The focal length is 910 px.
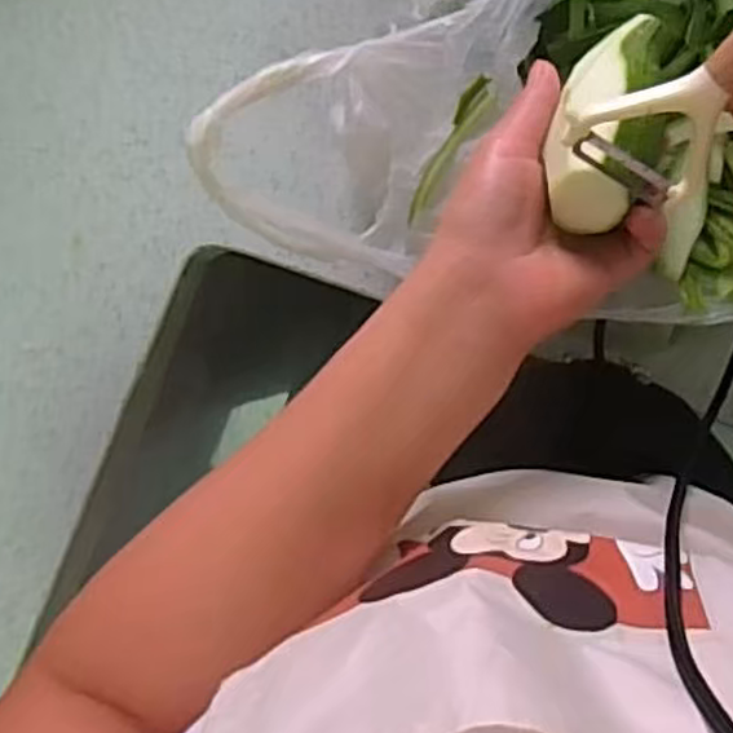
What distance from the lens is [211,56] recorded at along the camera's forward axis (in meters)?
0.581

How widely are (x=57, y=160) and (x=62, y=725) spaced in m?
0.365

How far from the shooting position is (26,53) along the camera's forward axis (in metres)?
0.595

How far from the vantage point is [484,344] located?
346 millimetres

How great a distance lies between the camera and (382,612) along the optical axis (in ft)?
0.945

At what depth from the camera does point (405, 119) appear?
16.40 inches

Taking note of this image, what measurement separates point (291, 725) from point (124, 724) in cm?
10.9

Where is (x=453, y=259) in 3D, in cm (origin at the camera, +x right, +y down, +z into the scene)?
(3.5, -4.2, 34.7)

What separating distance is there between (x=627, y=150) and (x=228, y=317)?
374 mm

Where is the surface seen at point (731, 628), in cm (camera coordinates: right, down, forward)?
(11.6, 8.3, 28.3)

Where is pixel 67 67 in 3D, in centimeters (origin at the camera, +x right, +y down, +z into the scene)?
(-18.0, -18.9, 59.2)

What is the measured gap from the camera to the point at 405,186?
450mm

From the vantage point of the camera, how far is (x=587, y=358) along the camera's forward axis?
1.553 ft

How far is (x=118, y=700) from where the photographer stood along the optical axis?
34.1cm

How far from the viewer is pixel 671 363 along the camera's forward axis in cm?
52.9

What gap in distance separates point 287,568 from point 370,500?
3.6 cm
